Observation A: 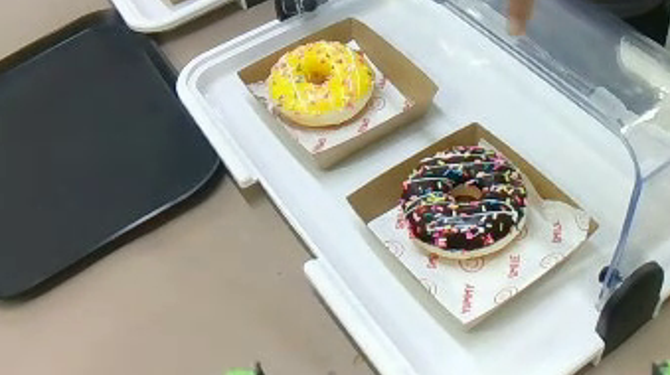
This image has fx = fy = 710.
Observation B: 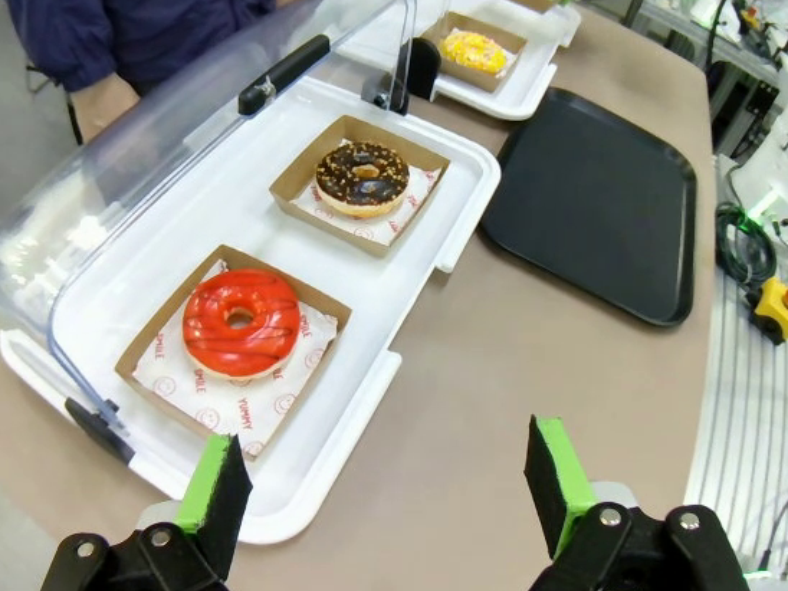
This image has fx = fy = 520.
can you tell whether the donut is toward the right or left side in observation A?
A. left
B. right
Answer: B.
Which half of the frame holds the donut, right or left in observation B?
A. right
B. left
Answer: B.
